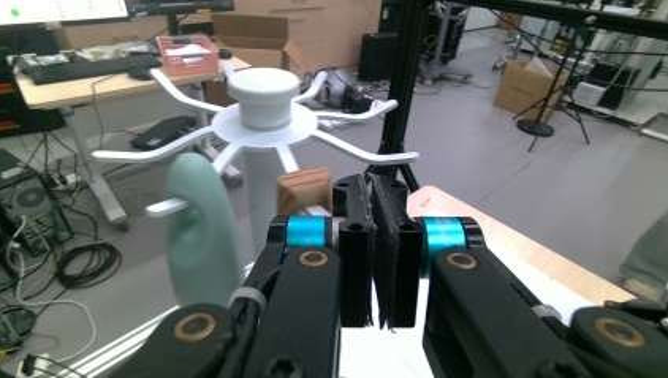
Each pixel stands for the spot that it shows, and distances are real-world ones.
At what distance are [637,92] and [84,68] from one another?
13.114 feet

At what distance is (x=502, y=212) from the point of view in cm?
177.4

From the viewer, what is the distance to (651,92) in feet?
10.360

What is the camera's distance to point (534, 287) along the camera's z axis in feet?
1.973

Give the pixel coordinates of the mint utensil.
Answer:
(200, 228)

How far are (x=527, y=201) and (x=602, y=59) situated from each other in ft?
6.502

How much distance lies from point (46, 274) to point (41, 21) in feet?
3.076

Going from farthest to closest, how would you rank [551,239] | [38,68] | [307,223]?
[551,239]
[38,68]
[307,223]

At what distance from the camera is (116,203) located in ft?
5.104

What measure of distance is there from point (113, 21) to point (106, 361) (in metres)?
1.268

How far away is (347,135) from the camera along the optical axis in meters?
2.349

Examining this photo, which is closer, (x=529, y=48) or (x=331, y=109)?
(x=331, y=109)

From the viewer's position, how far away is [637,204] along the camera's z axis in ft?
6.197

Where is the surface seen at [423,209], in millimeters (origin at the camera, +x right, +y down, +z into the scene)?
(201, 46, 774)

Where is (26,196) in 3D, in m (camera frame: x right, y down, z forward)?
(-1.146, 0.030, 1.269)

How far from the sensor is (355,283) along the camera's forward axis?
0.267ft

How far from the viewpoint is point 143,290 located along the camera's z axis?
1.271m

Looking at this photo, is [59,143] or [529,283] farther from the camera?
[59,143]
